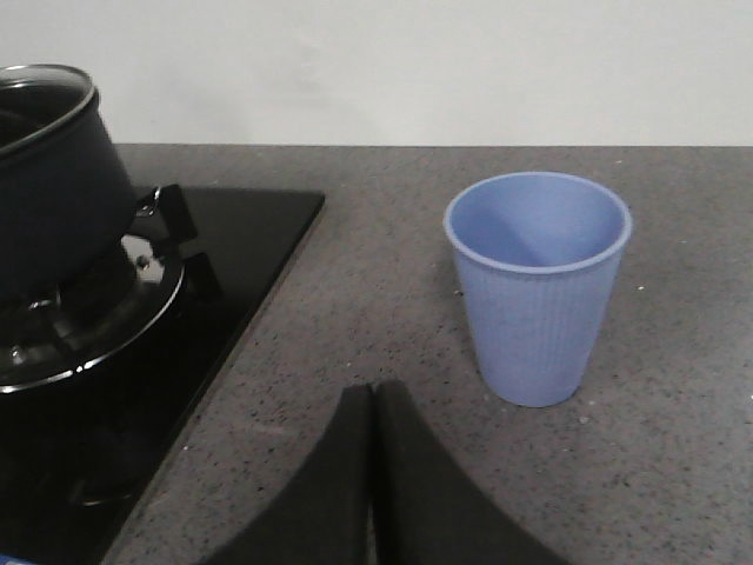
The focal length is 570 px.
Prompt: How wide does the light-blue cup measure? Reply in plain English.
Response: The light-blue cup is roughly 76 millimeters across.

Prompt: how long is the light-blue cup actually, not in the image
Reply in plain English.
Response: A ruler laid along the light-blue cup would read about 116 millimeters.

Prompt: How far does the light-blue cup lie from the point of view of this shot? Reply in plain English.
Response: The depth of the light-blue cup is 242 millimeters.

